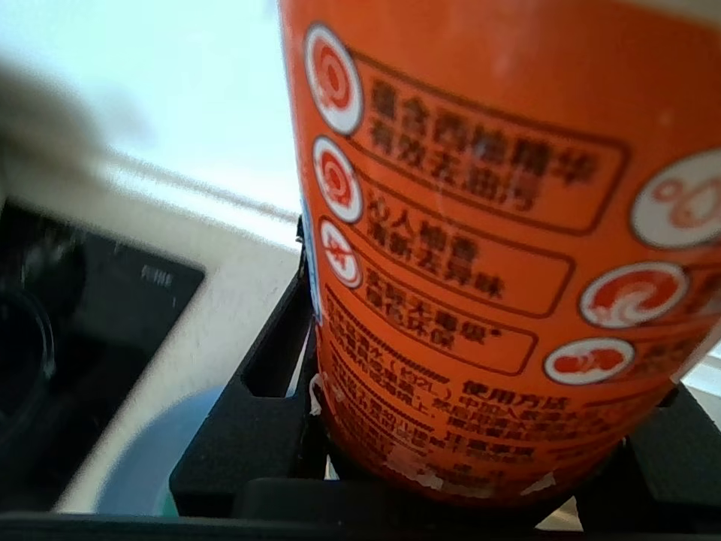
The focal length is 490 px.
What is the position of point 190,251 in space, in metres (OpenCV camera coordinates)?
(-0.171, -0.019, 0.507)

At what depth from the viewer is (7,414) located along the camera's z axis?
16.33 inches

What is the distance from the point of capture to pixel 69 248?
1.648 feet

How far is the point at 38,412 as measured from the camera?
1.363 ft

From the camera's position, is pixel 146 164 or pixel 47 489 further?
pixel 146 164

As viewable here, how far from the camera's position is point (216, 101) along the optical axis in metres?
0.413

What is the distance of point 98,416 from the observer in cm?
41.4

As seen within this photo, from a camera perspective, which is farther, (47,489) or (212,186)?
(212,186)

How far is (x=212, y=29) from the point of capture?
357 millimetres

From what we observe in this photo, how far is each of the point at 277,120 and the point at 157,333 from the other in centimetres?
22.2

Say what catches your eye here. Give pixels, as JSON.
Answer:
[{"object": "orange detergent bottle", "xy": [514, 225]}]

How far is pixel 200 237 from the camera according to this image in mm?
517

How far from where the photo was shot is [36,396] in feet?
1.388

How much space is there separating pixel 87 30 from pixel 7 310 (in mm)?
257

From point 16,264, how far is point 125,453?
230mm

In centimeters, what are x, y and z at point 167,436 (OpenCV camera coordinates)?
(-14.8, 12.9, 38.4)

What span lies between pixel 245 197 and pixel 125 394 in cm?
21.0
